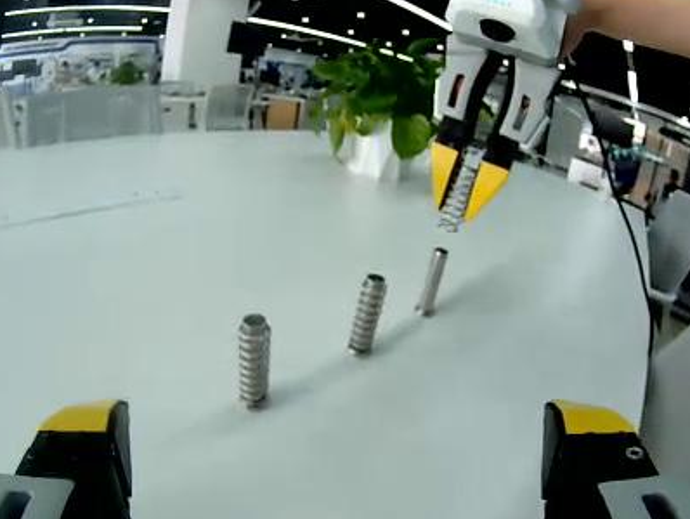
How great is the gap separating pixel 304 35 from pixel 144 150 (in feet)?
19.05

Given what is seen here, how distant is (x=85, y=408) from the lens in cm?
7.9

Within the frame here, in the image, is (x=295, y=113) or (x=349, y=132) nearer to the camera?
(x=349, y=132)

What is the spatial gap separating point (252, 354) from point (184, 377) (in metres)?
0.06

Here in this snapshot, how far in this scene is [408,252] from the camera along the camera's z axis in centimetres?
41.5

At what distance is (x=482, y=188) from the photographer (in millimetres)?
242

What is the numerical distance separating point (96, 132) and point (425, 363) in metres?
1.05

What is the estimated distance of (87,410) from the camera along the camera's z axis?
78mm

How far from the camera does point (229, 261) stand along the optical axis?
13.08 inches

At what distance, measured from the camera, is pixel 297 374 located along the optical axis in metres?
0.22

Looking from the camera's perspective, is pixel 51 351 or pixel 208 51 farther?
pixel 208 51

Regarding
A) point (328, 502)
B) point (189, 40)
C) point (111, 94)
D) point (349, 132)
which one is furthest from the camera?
point (189, 40)

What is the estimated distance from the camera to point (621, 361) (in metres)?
0.26

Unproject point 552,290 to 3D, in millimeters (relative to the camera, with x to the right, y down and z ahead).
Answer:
(240, 37, 377)

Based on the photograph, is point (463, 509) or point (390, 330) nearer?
point (463, 509)

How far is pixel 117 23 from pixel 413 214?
6.09 m

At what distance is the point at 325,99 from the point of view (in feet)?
2.50

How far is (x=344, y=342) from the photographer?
25.3 centimetres

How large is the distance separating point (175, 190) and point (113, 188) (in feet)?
0.34

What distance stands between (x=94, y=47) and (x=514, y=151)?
19.751 ft

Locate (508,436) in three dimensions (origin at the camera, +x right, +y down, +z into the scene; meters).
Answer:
(0.099, 0.106, 0.187)

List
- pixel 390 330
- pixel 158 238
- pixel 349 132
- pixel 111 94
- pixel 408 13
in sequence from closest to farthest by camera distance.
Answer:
pixel 390 330, pixel 158 238, pixel 349 132, pixel 111 94, pixel 408 13

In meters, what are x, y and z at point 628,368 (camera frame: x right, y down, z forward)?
(0.260, 0.101, 0.251)
